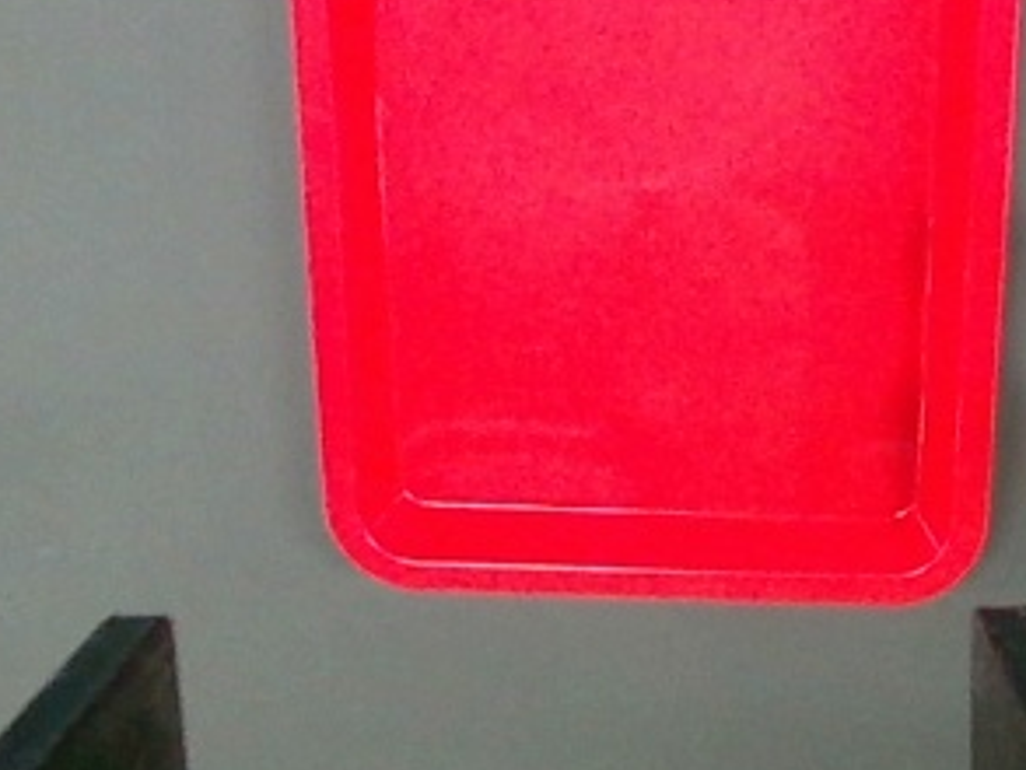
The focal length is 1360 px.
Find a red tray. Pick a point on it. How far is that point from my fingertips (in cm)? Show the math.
Where the fingertips would meet: at (580, 699), depth ≈ 16.4 cm
Red tray: at (660, 5), depth ≈ 51.3 cm
Forward = object depth - fingertip depth = 51.3 - 16.4 = 34.9 cm
Right of the fingertips ≈ 0.8 cm
Down from the fingertips ≈ -13.1 cm
Total distance = √(forward² + right² + down²) = √(34.9² + 0.8² + (-13.1)²) = 37.3 cm
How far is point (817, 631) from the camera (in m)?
0.570
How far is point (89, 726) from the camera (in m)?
0.128
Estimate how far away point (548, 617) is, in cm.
57.6
